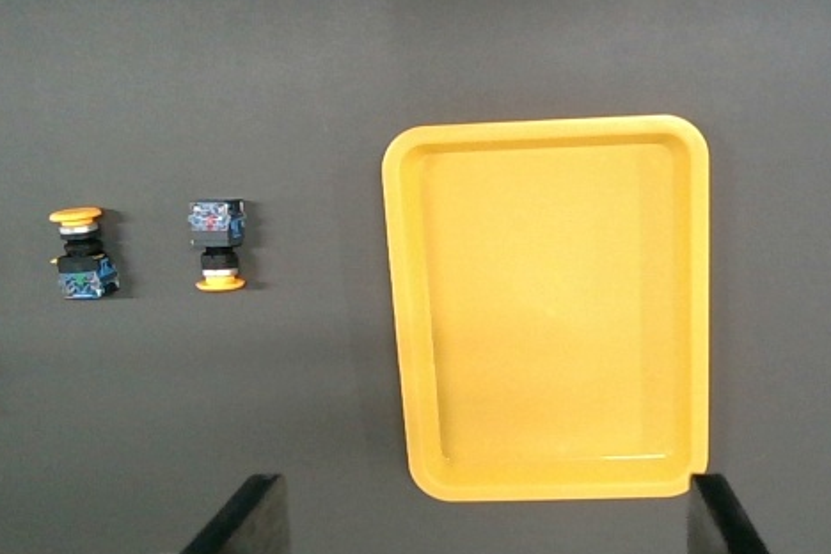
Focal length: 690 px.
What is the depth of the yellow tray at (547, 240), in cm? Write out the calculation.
True size: about 33.5 cm
Opposite edges: (544, 120), (555, 497)
Apparent size = sqrt((555 - 544)^2 + (497 - 120)^2) = 377 px
Distance = focal length * true size / apparent size = 690 * 33.5 / 377 = 61.3 cm
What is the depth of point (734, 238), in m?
0.591
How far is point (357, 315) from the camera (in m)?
0.624
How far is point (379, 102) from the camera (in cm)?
58.6
